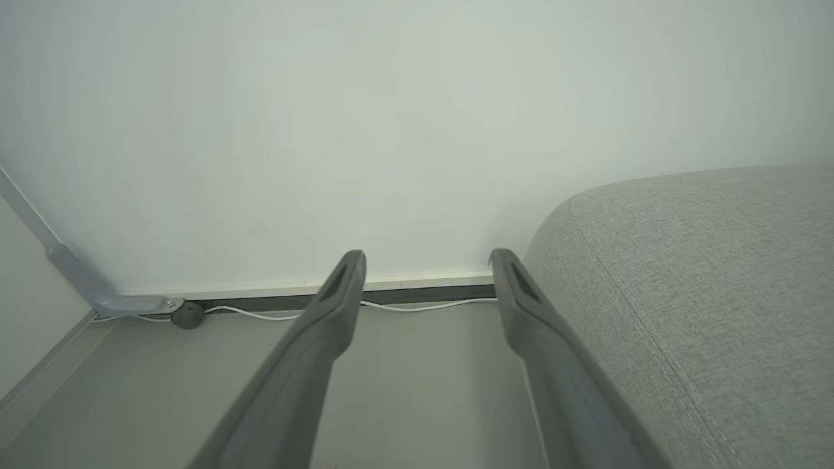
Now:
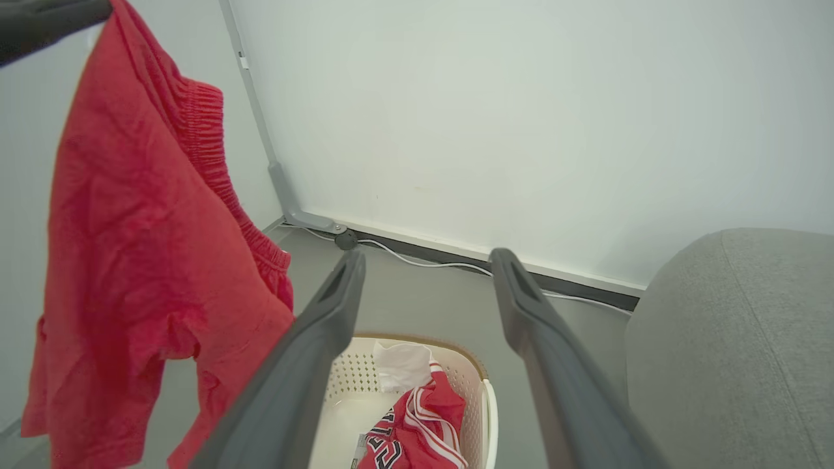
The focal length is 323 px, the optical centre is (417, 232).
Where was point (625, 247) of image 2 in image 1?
[493, 235]
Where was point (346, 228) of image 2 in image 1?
[184, 301]
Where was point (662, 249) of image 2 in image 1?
[527, 227]
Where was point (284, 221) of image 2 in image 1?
[97, 316]
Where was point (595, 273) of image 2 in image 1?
[475, 269]
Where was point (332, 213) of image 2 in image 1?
[159, 288]
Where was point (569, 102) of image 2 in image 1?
[381, 92]
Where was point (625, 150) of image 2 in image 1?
[457, 134]
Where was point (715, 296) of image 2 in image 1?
[579, 283]
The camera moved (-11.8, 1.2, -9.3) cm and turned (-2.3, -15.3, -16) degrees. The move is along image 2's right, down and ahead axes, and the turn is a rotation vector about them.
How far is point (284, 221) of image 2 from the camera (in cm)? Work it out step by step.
Same point in image 1: (97, 316)
Lens distortion: too large to triangulate
Depth ≈ 86.5 cm
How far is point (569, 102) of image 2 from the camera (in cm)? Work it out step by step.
Same point in image 1: (381, 92)
Lens distortion: small
Without the rotation = (381, 92) rotated by (2.3, 15.3, 16) degrees = (511, 81)
Parallax in x = 511 − 569 = -58 px
Pixels from centre = 511 − 417 = 94 px
Depth = (focal length × move right − pixels from centre × move ahead) ÷ parallax = (323 × (-11.8) − 94 × (-9.3)) ÷ (-58) = (-3811.4 − (-874.2)) ÷ (-58) = -2937.2 ÷ (-58) = 50.6 cm
